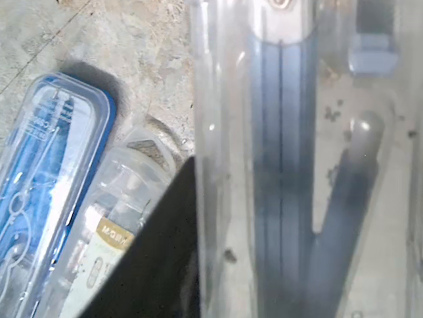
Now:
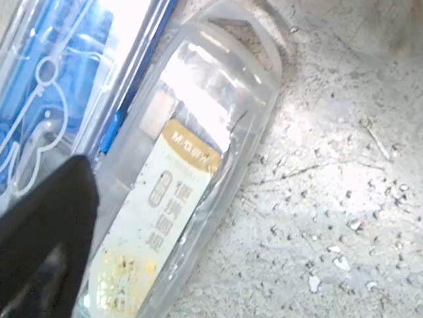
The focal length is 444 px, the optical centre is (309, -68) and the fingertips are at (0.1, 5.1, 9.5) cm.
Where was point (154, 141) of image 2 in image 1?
[89, 241]
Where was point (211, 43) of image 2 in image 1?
[131, 160]
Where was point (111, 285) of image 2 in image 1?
out of view
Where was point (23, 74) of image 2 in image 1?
[0, 211]
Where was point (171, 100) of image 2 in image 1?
[102, 208]
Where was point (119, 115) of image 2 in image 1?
[66, 229]
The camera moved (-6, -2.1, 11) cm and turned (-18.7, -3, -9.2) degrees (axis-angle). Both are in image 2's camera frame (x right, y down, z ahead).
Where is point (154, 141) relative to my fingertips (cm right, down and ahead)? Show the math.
In image 1: (89, 241)
Lens distortion: small, but non-square pixels can throw off triangulation
Depth by eye ≈ 15.4 cm
Right of the camera ≈ -5.4 cm
Down from the camera ≈ 6.8 cm
Offset = (right, down, depth) - fingertips = (-5.4, 6.8, 15.4) - (0.1, 5.1, 9.5) = (-5.5, 1.7, 5.9) cm
Between the fingers? no
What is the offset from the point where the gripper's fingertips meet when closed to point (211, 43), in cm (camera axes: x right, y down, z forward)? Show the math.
In image 1: (131, 160)
Lens distortion: small, but non-square pixels can throw off triangulation
Depth by eye ≈ 15.8 cm
Right of the camera ≈ -3.5 cm
Down from the camera ≈ 3.7 cm
Offset = (right, down, depth) - fingertips = (-3.5, 3.7, 15.8) - (0.1, 5.1, 9.5) = (-3.6, -1.4, 6.3) cm
Between the fingers? no
